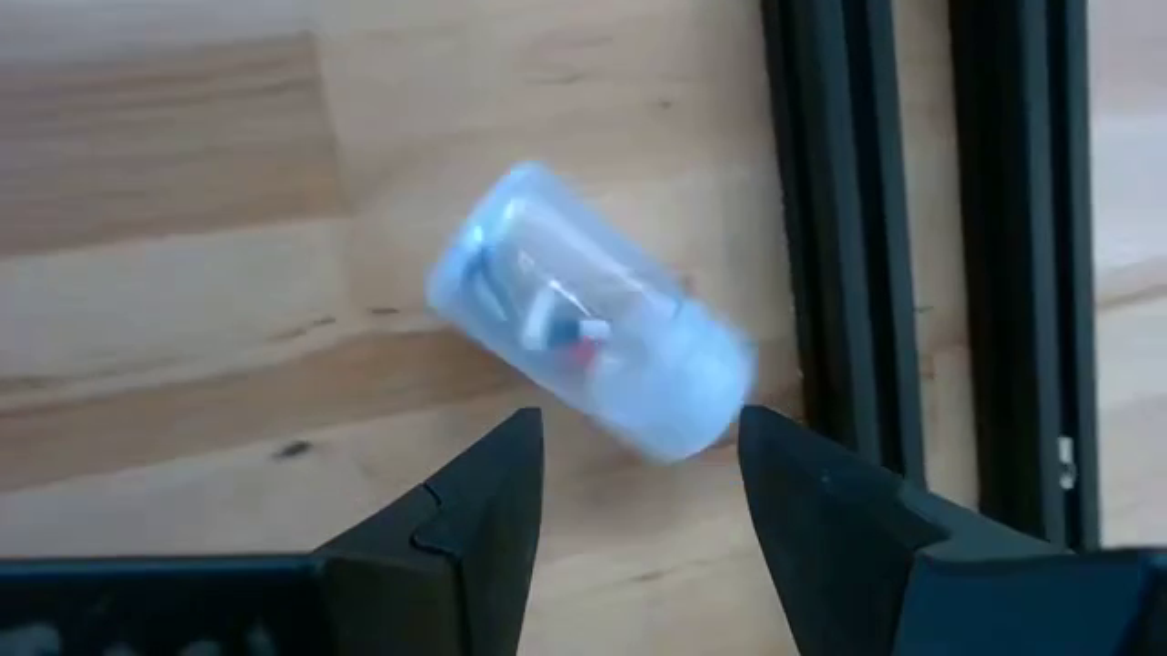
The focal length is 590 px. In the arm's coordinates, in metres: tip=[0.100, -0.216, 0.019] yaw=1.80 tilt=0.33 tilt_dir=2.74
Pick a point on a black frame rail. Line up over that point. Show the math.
Black frame rail: at (857, 257)
Where the gripper would land: (641, 419)
Offset right in the picture ≈ 0.054 m
Offset up in the picture ≈ 0.033 m
Picture right, in the arm's axes = (cos(yaw), sin(yaw)) = (cos(1.80), sin(1.80)) = (-0.227, 0.974)
Picture up, in the arm's axes = (-sin(yaw), cos(yaw)) = (-0.974, -0.227)
Move = offset right × picture right + offset up × picture up = 0.054 × (-0.227, 0.974) + 0.033 × (-0.974, -0.227) = (-0.044, 0.045) m
New position = tip + move = (0.100, -0.216) + (-0.044, 0.045) = (0.056, -0.171) m
Distance to move = √((-0.044)² + 0.045²) = 0.063 m
Lined up before the move (within 0.02 m)? 0.063 ≥ 0.02, so no
